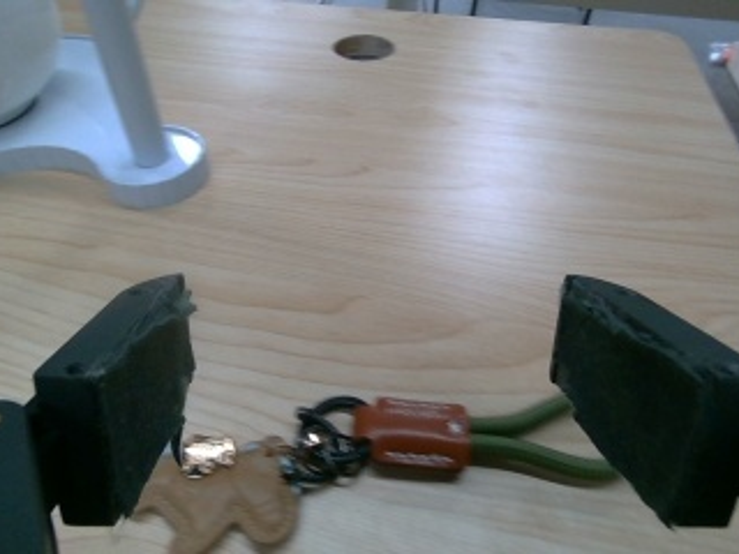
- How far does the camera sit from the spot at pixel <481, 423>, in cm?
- About 17.9 cm
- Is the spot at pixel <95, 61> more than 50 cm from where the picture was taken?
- No
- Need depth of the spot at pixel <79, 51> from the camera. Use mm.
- About 356 mm
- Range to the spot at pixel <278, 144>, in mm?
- About 306 mm
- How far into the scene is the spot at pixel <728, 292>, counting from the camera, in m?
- About 0.239 m
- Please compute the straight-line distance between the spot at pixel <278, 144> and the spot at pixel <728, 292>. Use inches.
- About 9.7 in
